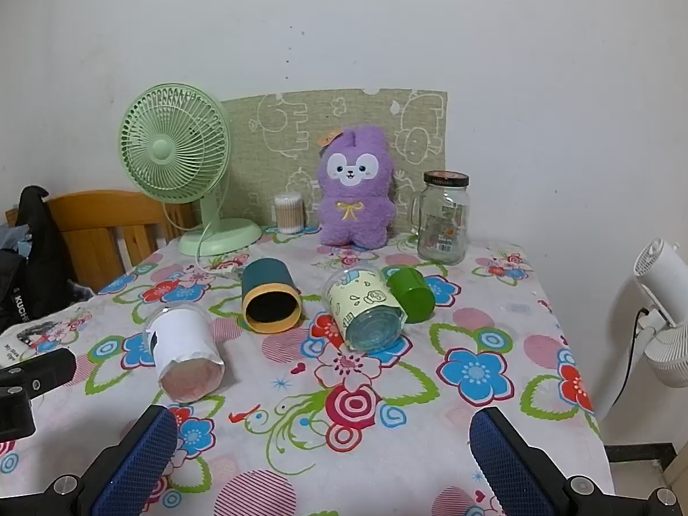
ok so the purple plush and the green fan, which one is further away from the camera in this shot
purple plush
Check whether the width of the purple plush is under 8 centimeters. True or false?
False.
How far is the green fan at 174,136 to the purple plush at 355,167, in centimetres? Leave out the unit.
30.8
